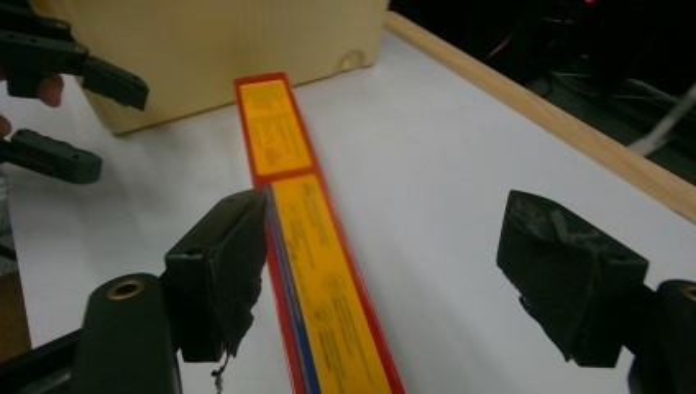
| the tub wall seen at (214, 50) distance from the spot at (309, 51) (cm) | 10.9 |
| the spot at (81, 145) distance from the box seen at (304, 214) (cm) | 25.6 |
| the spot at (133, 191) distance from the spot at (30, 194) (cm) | 8.0 |
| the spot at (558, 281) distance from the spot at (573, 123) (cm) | 47.0 |
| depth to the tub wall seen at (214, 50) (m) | 0.343 |
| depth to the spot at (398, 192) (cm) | 33.4 |
